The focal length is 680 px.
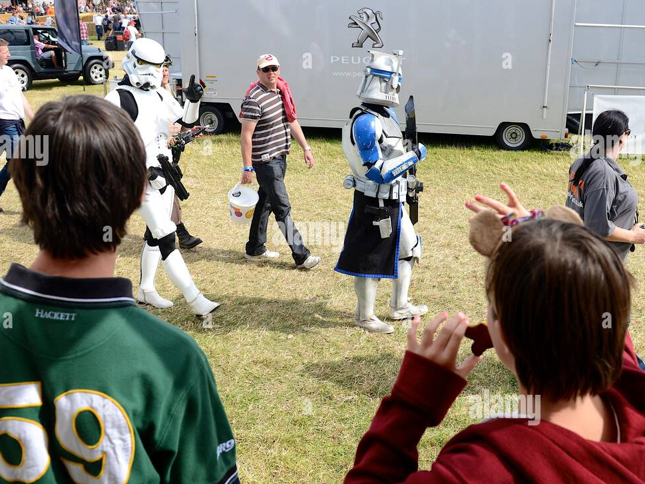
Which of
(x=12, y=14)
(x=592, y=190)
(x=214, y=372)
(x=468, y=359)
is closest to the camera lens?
(x=468, y=359)

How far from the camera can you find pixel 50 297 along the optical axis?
1.29 metres

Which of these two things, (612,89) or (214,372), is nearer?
(214,372)

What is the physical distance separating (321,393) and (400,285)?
52.5 inches

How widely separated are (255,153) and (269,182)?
320 millimetres

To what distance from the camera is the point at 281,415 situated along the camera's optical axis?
13.9ft

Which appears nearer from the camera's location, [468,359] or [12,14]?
[468,359]

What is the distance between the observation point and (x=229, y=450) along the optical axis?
1464mm

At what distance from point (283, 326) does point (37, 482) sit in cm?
420

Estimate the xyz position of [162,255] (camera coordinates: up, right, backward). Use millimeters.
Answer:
(-115, -1314, -5543)

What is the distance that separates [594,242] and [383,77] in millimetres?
3889

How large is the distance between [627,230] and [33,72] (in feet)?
62.1

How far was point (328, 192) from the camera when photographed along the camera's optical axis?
952cm

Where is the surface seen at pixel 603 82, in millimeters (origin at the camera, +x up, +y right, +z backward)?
(2661, 4705, -11601)

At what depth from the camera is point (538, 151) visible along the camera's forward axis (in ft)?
38.5

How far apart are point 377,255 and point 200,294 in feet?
5.13

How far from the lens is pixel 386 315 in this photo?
5717mm

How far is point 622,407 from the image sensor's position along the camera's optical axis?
1314 millimetres

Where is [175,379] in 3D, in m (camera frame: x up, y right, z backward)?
(-0.27, -0.29, -1.33)

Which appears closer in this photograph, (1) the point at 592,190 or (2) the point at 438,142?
(1) the point at 592,190

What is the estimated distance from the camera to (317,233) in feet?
25.9

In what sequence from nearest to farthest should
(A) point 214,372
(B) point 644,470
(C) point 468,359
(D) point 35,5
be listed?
(B) point 644,470 → (C) point 468,359 → (A) point 214,372 → (D) point 35,5

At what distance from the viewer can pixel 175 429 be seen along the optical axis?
1.35 metres
